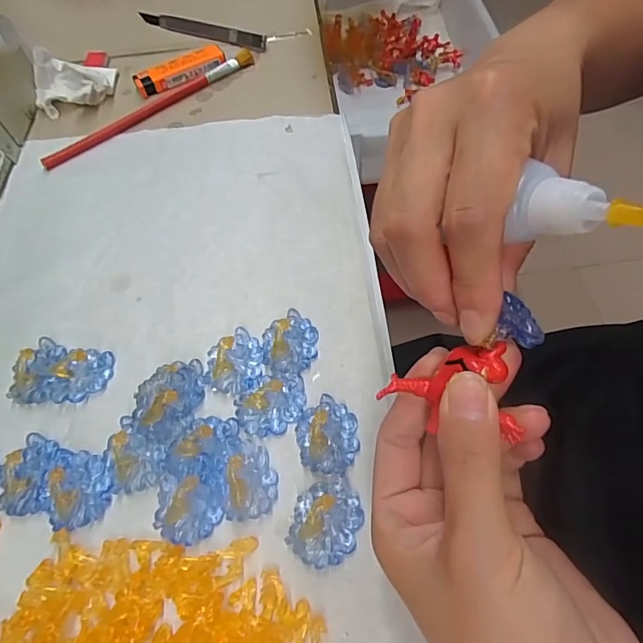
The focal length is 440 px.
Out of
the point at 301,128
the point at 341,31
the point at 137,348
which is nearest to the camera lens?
the point at 137,348

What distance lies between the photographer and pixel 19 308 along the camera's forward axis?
275 millimetres

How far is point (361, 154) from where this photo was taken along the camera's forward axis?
1.831ft

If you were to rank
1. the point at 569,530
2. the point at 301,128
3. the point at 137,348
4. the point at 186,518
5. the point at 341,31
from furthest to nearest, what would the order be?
the point at 341,31 > the point at 301,128 > the point at 137,348 > the point at 569,530 > the point at 186,518

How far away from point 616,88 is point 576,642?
30.6cm

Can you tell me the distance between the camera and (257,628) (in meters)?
0.18

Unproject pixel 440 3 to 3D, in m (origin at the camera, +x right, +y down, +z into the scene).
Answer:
(0.219, -0.583, 0.809)

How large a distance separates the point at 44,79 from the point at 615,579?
1.741 ft

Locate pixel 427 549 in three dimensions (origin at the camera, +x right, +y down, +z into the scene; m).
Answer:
(0.034, 0.074, 0.143)

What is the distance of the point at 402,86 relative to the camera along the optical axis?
740 millimetres

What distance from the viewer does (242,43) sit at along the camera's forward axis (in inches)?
16.27

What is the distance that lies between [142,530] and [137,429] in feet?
0.15

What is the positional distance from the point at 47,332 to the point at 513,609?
0.890 feet

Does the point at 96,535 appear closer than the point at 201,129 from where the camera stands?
Yes

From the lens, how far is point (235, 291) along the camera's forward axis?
0.27 m

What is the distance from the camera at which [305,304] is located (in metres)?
0.26

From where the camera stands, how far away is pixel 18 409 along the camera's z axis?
0.24 metres

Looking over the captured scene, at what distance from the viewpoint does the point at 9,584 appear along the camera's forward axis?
0.655ft

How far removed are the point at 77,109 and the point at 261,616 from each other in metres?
0.41

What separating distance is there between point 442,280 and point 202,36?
41.2 centimetres

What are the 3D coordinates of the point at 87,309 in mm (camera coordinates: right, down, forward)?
(-144, -7, 272)

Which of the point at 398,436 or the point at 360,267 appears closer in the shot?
the point at 398,436

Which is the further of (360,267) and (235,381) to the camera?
(360,267)
